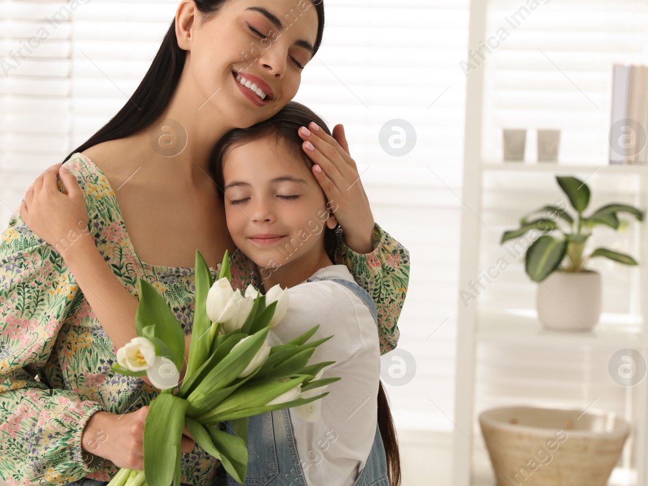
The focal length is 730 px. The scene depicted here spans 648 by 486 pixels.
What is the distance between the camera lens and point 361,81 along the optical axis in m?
2.59

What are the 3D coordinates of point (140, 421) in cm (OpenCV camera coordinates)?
(-24, 23, 93)

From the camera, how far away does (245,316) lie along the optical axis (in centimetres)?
92

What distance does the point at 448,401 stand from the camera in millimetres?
2623

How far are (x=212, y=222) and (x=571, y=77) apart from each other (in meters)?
1.80

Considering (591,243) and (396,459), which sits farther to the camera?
(591,243)

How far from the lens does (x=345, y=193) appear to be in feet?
4.25

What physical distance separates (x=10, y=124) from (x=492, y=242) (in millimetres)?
1838

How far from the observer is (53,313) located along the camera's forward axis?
1.04m

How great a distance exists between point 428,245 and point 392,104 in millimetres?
514

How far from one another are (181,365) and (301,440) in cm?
27

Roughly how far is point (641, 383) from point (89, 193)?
1865 mm

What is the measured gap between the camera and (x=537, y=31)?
2.60m

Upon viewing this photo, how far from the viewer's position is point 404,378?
8.44ft

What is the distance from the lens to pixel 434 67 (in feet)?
8.46

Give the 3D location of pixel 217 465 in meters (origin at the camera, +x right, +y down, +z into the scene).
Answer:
(-0.18, 0.37, 1.19)

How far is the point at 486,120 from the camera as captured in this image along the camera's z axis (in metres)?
2.66

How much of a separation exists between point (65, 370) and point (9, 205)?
178cm

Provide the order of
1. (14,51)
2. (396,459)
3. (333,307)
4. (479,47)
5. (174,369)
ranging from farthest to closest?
1. (14,51)
2. (479,47)
3. (396,459)
4. (333,307)
5. (174,369)

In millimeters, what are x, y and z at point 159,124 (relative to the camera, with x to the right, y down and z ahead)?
(-289, -209, 1280)

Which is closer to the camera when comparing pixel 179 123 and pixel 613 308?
pixel 179 123

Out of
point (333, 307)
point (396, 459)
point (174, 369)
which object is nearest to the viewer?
point (174, 369)

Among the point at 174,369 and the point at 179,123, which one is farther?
the point at 179,123
